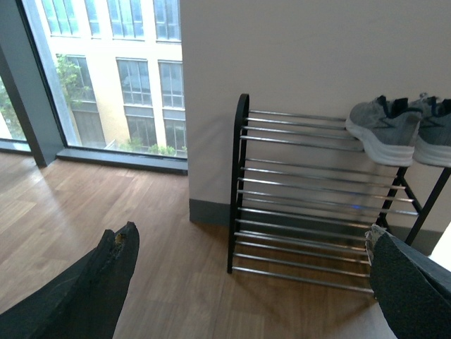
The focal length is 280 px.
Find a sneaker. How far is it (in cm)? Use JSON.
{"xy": [384, 125], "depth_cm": 52.5}
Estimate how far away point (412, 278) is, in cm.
7.8
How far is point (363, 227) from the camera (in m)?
0.861
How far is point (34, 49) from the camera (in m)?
1.264
